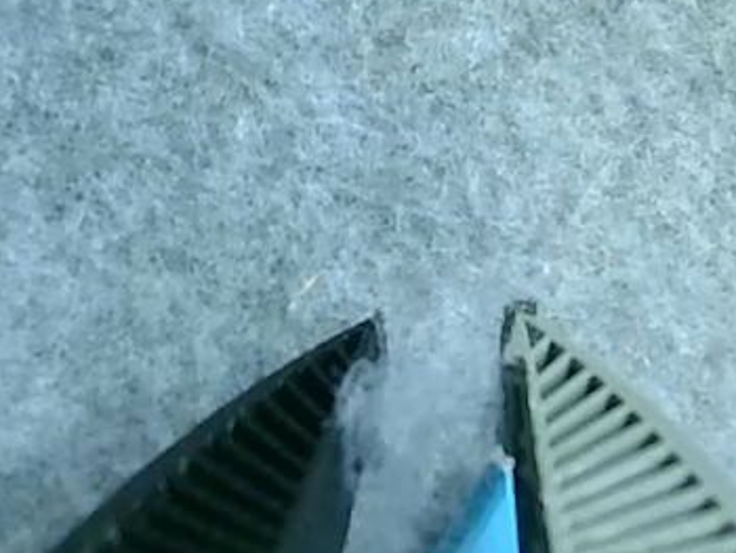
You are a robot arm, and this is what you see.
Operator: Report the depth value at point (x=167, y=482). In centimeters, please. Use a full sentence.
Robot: Measured from the camera, point (x=167, y=482) is 10 centimeters away.
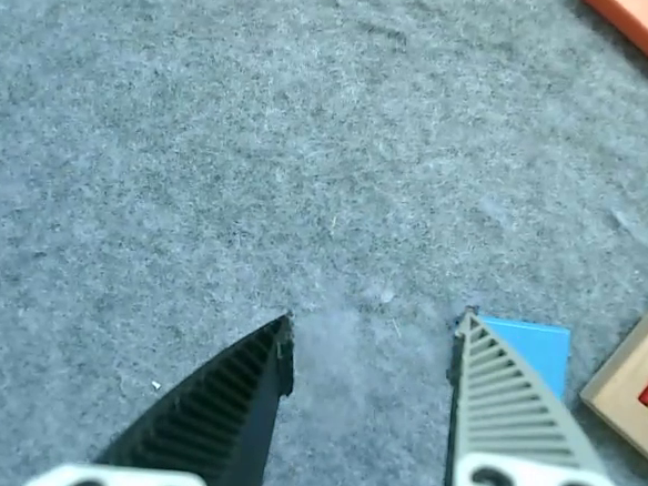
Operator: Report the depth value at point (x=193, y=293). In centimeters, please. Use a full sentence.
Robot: Measured from the camera, point (x=193, y=293) is 17 centimeters away.
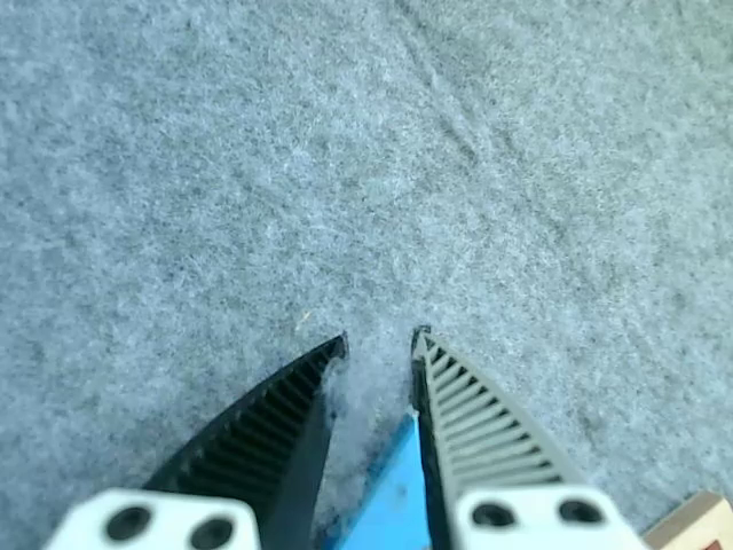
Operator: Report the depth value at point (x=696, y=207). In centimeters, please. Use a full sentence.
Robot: Measured from the camera, point (x=696, y=207) is 18 centimeters away.
